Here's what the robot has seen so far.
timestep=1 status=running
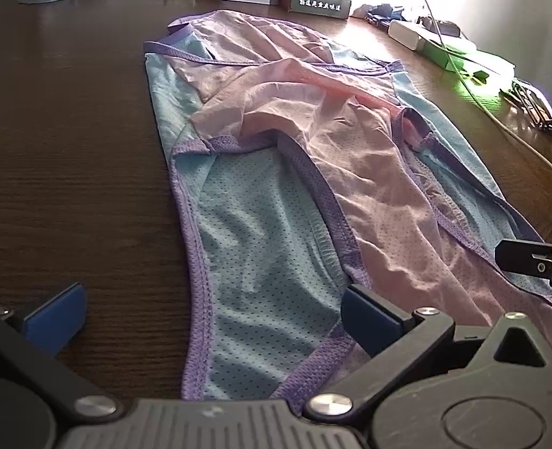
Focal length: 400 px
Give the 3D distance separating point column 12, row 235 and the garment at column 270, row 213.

approximately 13.1 cm

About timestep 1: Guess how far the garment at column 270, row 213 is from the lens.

approximately 20.7 cm

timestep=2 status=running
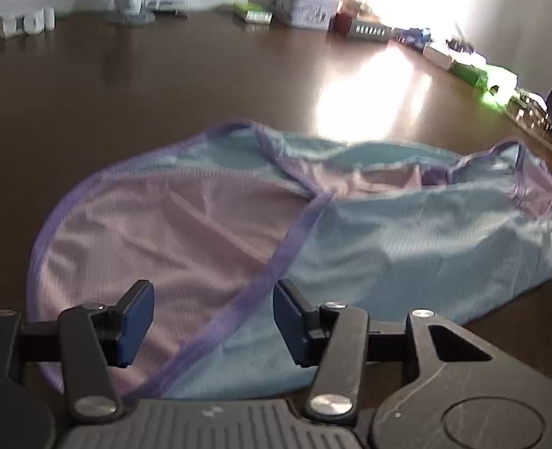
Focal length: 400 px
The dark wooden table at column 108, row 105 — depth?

approximately 33.4 cm

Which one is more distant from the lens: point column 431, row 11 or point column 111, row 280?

point column 431, row 11

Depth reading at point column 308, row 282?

approximately 22.7 cm

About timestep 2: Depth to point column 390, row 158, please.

approximately 35.5 cm

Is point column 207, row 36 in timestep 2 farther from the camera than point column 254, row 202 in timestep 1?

yes

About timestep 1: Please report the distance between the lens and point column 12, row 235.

approximately 16.4 cm

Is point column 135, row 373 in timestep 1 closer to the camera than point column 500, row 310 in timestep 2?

yes

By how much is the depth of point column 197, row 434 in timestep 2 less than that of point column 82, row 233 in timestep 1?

12.3 cm

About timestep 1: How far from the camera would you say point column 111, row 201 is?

approximately 19.6 cm

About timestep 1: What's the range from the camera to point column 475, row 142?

approximately 34.4 cm

